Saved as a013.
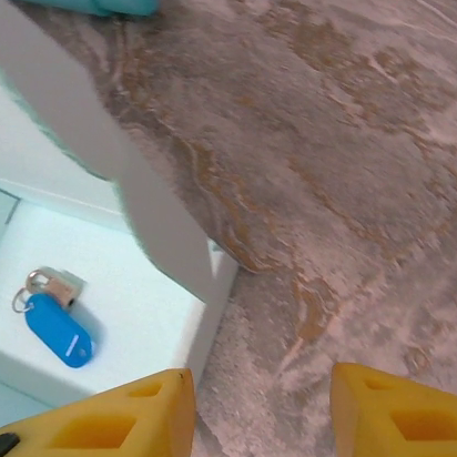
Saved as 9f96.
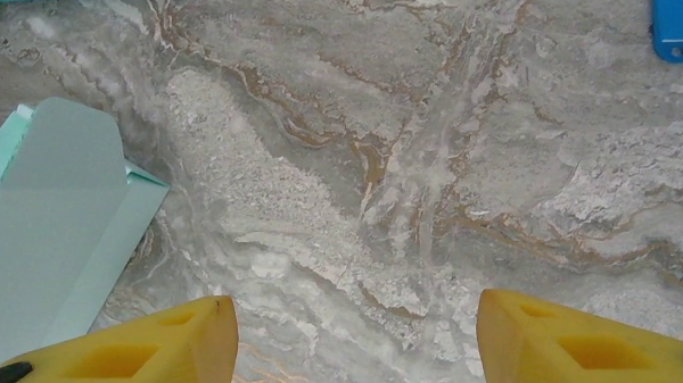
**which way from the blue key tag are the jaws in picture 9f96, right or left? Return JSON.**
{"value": "left"}

